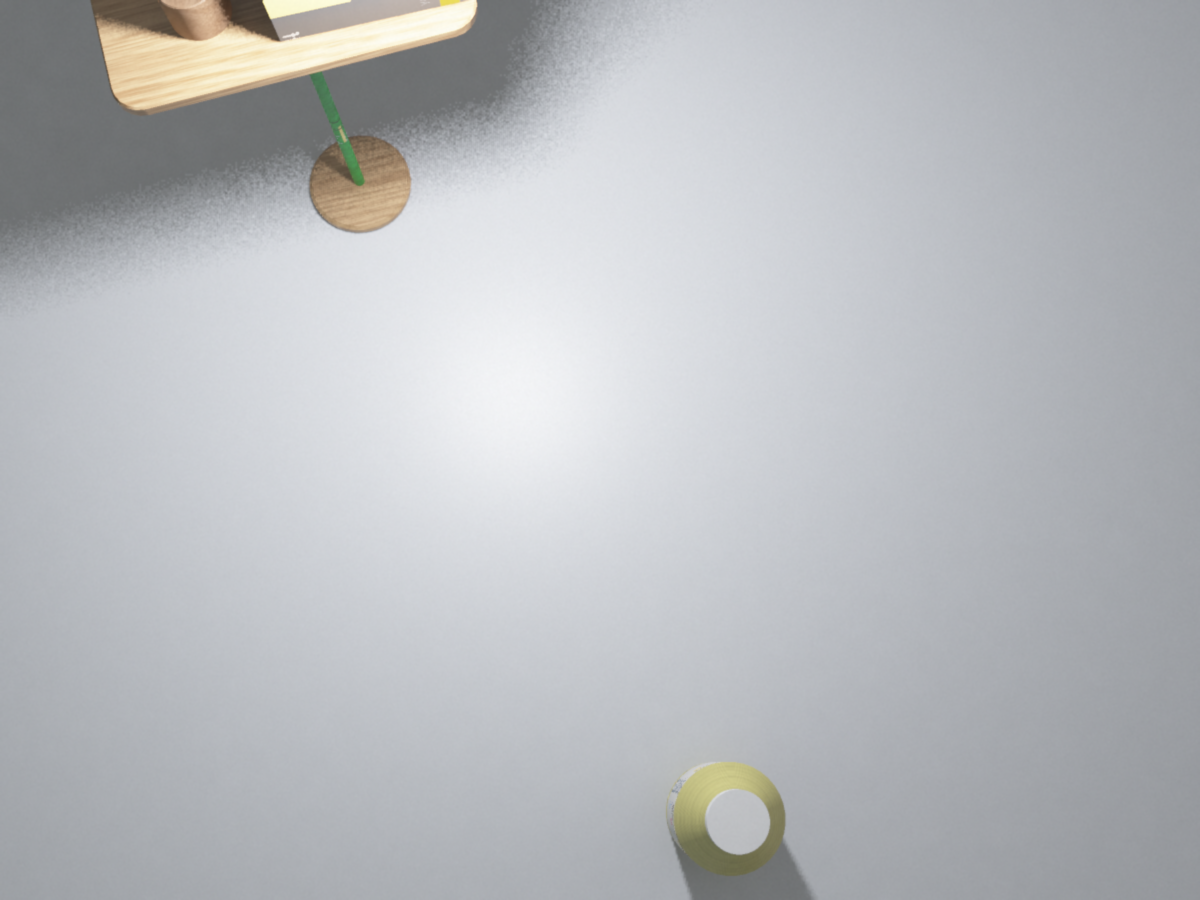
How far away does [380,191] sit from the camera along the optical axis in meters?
0.902

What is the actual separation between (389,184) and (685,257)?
189mm

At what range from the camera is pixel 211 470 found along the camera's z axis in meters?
0.873

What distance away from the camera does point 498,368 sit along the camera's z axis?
34.91 inches

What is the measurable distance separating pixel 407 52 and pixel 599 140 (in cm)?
13.7

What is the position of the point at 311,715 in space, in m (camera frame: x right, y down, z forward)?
(-0.167, 0.154, 0.842)

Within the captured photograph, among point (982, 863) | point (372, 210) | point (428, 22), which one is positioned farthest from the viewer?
point (372, 210)

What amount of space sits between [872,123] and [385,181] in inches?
12.17

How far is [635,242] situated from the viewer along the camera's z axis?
904 millimetres

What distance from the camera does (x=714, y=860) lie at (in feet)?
2.358

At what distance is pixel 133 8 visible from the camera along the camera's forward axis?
0.671m

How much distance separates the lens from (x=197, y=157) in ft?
3.003

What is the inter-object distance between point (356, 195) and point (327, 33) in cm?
23.7

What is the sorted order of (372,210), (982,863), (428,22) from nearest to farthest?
(428,22) < (982,863) < (372,210)

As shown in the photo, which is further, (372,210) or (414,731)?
(372,210)

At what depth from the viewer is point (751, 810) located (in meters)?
0.693

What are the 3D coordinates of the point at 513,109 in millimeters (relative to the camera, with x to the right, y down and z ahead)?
(-55, -216, 923)

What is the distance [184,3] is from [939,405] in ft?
1.604

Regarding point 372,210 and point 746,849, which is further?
point 372,210

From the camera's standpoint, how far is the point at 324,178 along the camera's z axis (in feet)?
2.966

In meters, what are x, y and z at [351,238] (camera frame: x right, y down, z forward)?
(-0.155, -0.132, 0.904)

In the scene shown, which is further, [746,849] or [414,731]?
[414,731]

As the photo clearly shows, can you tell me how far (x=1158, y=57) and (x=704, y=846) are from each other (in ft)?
1.912
